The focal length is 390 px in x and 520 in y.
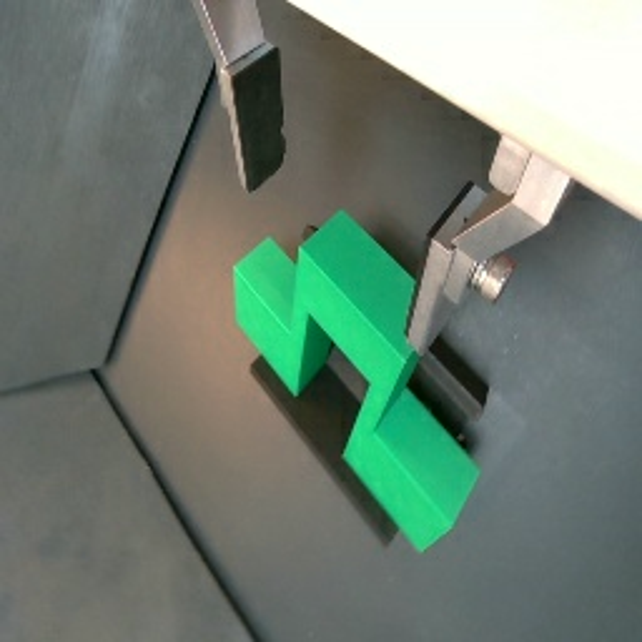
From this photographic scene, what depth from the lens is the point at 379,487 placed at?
22.3 cm

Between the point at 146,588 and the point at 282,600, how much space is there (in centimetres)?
11.3

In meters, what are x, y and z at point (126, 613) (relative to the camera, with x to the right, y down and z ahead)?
(-0.150, 0.176, 0.310)

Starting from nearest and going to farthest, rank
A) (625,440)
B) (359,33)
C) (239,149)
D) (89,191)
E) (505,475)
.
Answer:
(359,33), (239,149), (625,440), (505,475), (89,191)

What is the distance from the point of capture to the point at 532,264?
0.217 metres

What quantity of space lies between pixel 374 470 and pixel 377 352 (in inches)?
2.88

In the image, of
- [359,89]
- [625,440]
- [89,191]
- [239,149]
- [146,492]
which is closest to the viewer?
[239,149]

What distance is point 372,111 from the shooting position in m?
0.255

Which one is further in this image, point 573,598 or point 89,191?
point 89,191

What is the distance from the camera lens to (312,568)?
0.952ft

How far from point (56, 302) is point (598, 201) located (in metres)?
0.408

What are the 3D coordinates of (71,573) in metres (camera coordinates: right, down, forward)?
(-0.199, 0.156, 0.318)

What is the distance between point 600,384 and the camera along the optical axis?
20.6 centimetres

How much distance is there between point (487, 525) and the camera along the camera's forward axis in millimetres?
234

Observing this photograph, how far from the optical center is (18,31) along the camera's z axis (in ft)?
0.903

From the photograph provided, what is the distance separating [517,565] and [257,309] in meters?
0.192

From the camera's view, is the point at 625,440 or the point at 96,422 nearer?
the point at 625,440

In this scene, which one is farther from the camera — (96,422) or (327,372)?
(96,422)

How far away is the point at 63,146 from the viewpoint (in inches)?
12.03

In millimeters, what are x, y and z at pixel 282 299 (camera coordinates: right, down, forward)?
(-19, -9, 232)

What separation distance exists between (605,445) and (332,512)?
169 mm

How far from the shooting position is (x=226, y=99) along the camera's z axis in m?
0.141

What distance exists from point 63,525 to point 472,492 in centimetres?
33.0
